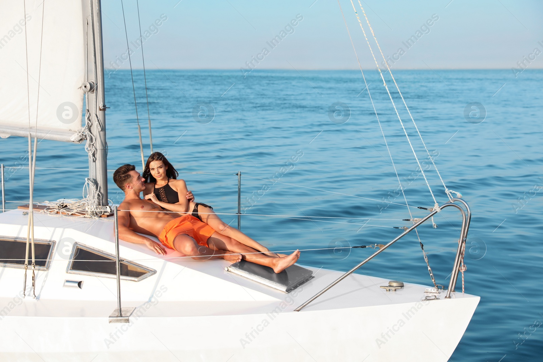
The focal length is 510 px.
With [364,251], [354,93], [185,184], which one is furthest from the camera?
[354,93]

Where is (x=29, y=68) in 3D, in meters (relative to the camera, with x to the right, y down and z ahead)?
(-2.20, -1.03, 4.64)

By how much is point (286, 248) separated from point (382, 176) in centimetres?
505

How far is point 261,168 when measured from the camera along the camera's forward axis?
1231 cm

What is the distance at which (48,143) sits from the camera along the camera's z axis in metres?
15.7

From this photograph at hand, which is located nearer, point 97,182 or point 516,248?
point 97,182

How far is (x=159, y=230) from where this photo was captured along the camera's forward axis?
4.40 metres

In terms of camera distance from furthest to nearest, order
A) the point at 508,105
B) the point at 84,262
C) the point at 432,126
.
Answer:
the point at 508,105 > the point at 432,126 > the point at 84,262

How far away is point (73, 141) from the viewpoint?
4551mm

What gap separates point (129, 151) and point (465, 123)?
15.2 meters

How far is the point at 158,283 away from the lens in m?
3.93

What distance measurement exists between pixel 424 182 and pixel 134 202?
8097 mm

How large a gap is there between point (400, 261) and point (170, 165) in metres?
3.68

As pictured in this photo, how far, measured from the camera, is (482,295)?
20.3 ft

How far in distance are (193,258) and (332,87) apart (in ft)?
146

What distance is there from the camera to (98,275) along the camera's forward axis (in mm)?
3979

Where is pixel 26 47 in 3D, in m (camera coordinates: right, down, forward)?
(-2.03, -1.11, 4.25)

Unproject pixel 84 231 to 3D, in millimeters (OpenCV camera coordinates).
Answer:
(-1501, 409, 4113)

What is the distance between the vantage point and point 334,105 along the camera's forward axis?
107 ft

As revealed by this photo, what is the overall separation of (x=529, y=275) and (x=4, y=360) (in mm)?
6072

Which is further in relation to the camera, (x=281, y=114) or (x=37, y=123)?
(x=281, y=114)

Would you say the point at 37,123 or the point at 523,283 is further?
the point at 523,283

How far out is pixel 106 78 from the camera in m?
52.6
